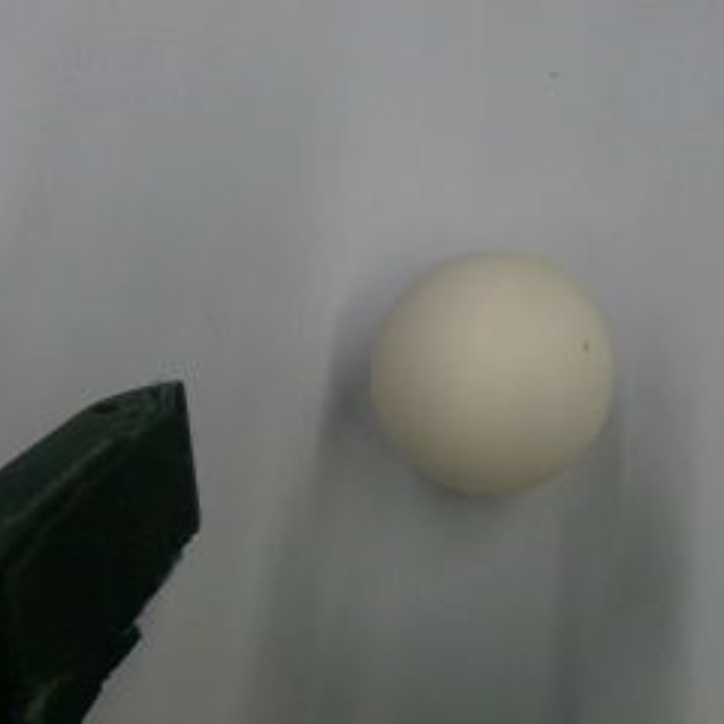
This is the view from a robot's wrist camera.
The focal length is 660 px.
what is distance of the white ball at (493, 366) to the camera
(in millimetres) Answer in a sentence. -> The z-distance from the camera to the white ball at (493, 366) is 95 millimetres.
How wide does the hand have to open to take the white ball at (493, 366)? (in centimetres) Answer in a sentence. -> The width across the white ball at (493, 366) works out to 3.8 centimetres.
